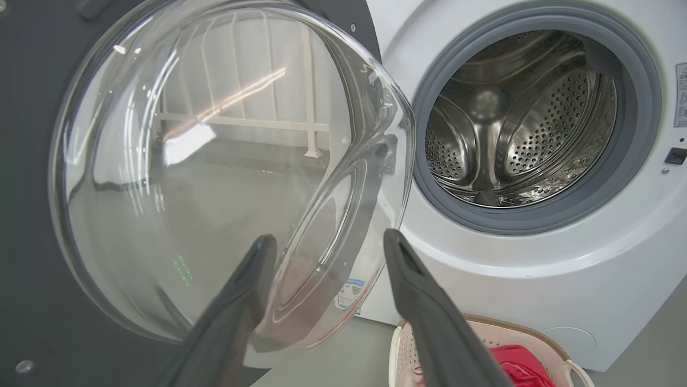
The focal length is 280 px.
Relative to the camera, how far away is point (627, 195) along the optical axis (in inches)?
14.74

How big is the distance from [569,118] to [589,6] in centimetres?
30.7

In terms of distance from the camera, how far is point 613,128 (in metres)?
0.381

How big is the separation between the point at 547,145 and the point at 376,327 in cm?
52.6

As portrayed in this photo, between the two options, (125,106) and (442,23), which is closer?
(125,106)

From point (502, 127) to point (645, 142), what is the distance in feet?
1.070

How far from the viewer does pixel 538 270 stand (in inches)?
17.80

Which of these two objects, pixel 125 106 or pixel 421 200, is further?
pixel 421 200

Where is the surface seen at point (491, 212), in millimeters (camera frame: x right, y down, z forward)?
(241, 31, 463)

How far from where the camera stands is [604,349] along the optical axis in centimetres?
47.5

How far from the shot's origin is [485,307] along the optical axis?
50.2 centimetres

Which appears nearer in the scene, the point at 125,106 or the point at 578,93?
the point at 125,106

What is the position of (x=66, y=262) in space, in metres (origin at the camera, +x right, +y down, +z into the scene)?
(-0.125, 0.031, 0.119)

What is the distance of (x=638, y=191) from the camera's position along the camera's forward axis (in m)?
0.367

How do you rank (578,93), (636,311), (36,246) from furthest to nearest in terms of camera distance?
(578,93) → (636,311) → (36,246)

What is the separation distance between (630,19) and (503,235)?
1.023 ft

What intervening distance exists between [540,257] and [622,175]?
0.533 feet

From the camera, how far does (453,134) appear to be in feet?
2.264

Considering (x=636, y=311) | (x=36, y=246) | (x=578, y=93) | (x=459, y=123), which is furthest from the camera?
(x=459, y=123)

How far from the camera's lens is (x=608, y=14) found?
0.954 feet

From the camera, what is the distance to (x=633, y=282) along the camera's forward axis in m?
0.406

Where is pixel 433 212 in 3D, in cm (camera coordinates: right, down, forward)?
(14.7, 3.2, 46.3)

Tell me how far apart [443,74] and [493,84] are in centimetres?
32.0
